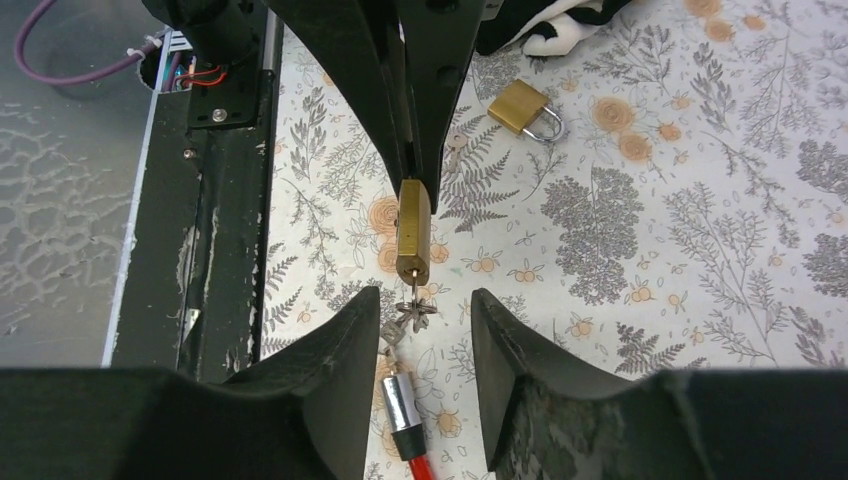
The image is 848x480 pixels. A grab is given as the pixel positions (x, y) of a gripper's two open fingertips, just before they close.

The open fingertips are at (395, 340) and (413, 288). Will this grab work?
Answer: Yes

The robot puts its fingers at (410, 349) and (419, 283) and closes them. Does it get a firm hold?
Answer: Yes

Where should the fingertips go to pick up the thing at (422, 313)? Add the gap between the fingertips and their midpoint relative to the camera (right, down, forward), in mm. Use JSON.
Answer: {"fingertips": [[417, 294], [417, 337]], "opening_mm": 35, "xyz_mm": [-9, 58, 358]}

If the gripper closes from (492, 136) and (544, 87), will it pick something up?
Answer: Yes

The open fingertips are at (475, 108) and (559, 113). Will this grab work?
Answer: Yes

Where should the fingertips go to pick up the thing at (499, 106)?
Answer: [[492, 94], [542, 127]]

